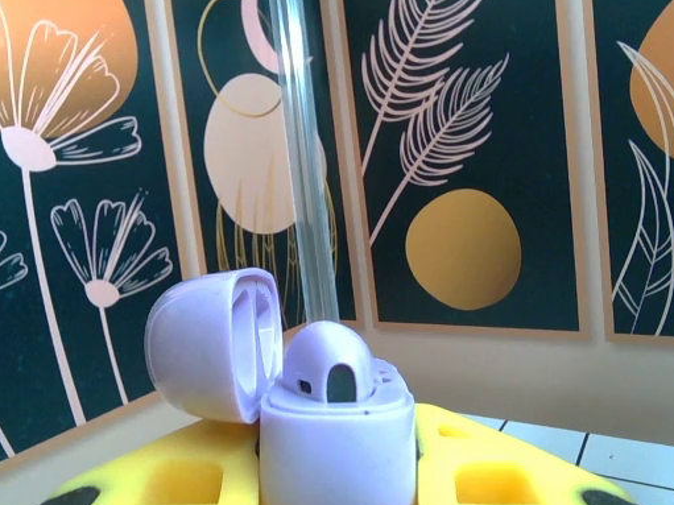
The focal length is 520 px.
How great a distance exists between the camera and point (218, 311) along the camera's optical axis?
7.2 cm

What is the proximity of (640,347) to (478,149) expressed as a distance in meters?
0.333

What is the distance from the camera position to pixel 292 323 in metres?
0.869

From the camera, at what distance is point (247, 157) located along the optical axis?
0.792 m

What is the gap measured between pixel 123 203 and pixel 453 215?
0.454m

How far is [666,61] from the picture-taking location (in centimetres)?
60.0

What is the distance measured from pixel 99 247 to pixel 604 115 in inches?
24.66

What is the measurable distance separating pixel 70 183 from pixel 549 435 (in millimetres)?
639

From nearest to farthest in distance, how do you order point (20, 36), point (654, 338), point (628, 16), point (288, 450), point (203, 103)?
point (288, 450)
point (20, 36)
point (628, 16)
point (654, 338)
point (203, 103)

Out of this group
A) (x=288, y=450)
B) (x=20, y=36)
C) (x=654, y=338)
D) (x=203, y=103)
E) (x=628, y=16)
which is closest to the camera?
(x=288, y=450)

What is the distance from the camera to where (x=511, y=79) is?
0.696m

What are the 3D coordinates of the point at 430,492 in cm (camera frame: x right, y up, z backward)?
(1.2, -3.1, -6.9)

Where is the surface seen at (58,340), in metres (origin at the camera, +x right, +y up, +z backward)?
(-0.292, -0.093, -0.543)

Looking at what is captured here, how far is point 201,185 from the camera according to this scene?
0.714 meters

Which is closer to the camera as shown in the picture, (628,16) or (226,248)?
(628,16)

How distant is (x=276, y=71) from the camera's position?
856mm

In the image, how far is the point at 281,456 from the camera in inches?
2.51

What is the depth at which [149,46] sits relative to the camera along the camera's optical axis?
647 mm

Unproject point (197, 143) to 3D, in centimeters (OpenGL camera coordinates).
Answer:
(-19.2, 15.0, -71.0)

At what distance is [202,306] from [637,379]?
0.736 m

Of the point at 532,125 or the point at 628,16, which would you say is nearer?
the point at 628,16

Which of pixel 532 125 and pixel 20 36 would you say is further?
pixel 532 125

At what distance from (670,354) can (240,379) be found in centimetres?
72.2
